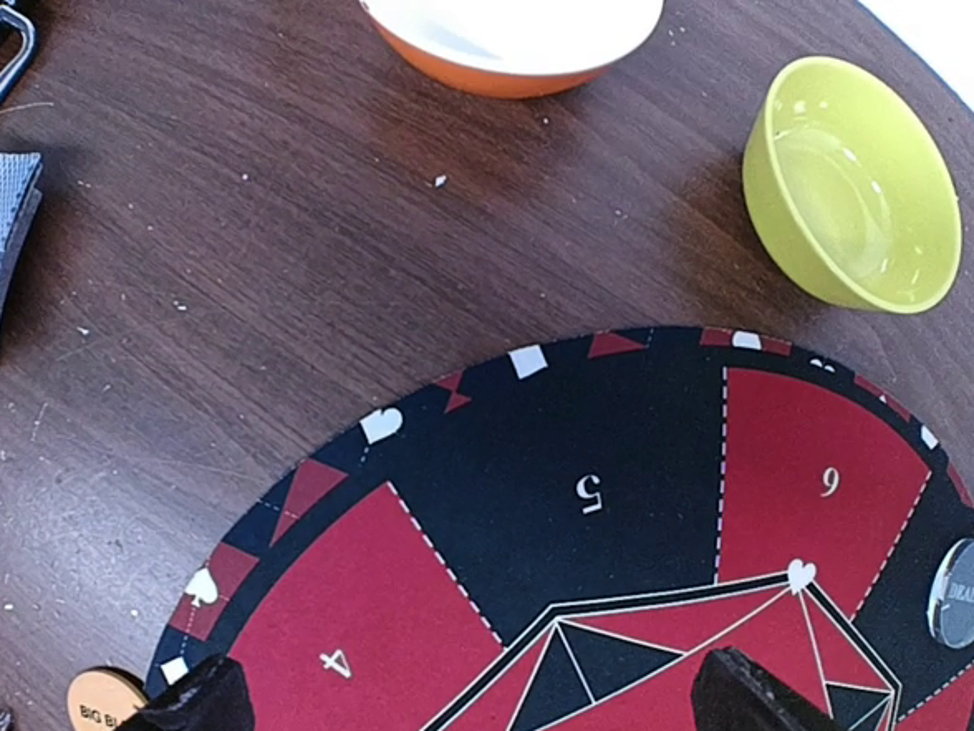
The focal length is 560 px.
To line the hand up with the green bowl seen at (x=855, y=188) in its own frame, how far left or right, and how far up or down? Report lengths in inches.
7.2 inches right, 3.6 inches up
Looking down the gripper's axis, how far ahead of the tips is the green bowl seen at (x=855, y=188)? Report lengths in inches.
6.7 inches
